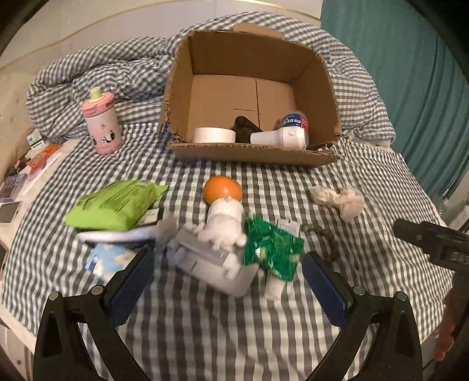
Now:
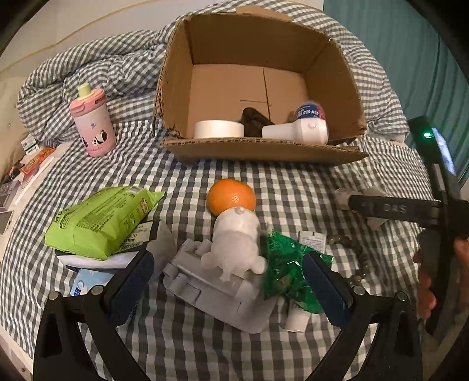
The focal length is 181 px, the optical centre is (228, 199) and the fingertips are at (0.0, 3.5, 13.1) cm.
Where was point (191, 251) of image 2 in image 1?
[189, 231]
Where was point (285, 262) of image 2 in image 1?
[262, 238]
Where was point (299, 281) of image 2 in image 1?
[272, 254]
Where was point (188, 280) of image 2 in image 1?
[187, 253]
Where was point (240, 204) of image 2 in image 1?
[229, 194]
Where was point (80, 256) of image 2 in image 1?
[102, 231]
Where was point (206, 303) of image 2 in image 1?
[200, 271]
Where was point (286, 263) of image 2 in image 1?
[263, 239]
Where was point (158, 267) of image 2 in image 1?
[163, 242]
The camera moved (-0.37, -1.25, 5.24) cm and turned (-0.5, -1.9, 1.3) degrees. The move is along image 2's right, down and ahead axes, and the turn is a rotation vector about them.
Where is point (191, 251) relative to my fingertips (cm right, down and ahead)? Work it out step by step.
Same point in image 1: (189, 231)
Lens distortion: too large to triangulate
Estimated depth: about 16.8 cm
Right of the camera: about -3.6 cm
Down from the camera: about 5.1 cm
Offset = (right, down, depth) - fingertips = (-3.6, 5.1, 16.8) - (0.0, 3.5, 13.1) = (-3.6, 1.6, 3.7) cm
Would the fingertips close on that exact spot? no
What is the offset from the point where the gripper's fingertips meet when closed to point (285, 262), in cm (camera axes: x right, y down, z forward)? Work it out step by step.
Same point in image 1: (262, 238)
Lens distortion: too large to triangulate
Estimated depth: about 14.0 cm
Right of the camera: about 4.8 cm
Down from the camera: about 5.2 cm
Offset = (right, down, depth) - fingertips = (4.8, 5.2, 14.0) - (0.0, 3.5, 13.1) = (4.8, 1.7, 0.9) cm
Would the fingertips close on that exact spot? no
